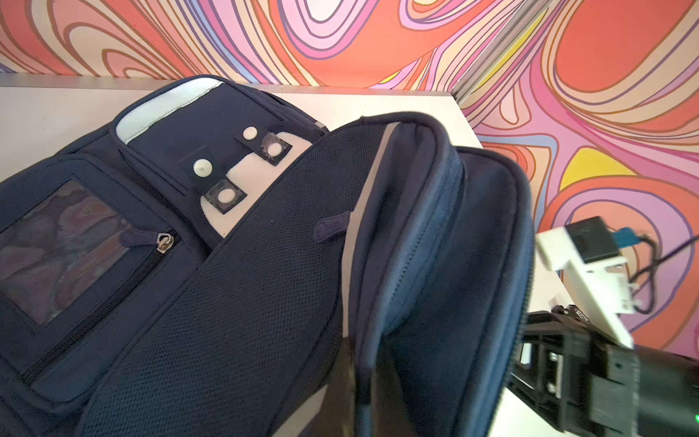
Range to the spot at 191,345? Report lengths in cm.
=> 15.3 cm.
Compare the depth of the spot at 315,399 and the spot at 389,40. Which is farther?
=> The spot at 389,40.
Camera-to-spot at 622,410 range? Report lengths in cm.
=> 15.6 cm.
